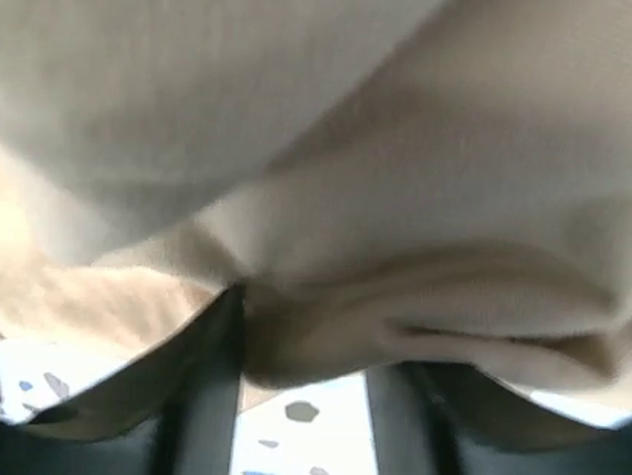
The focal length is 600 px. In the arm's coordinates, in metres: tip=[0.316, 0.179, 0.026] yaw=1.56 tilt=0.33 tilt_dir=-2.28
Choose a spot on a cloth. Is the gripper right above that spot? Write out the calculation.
Cloth: at (444, 100)
Spot straight below the gripper: (301, 300)
Offset right in the image ≈ 0.027 m
Offset up in the image ≈ 0.059 m
Image right, in the arm's axes = (cos(yaw), sin(yaw)) = (cos(1.56), sin(1.56)) = (0.011, 1.000)
Image up, in the arm's axes = (-sin(yaw), cos(yaw)) = (-1.000, 0.011)
Move = offset right · image right + offset up · image up = 0.027 · (0.011, 1.000) + 0.059 · (-1.000, 0.011) = (-0.059, 0.028) m
Goal = tip + move = (0.316, 0.179) + (-0.059, 0.028) = (0.257, 0.207) m
Length of the move = √((-0.059)² + 0.028²) = 0.065 m
Lined up (within 0.02 m)? 0.065 ≥ 0.02, so no
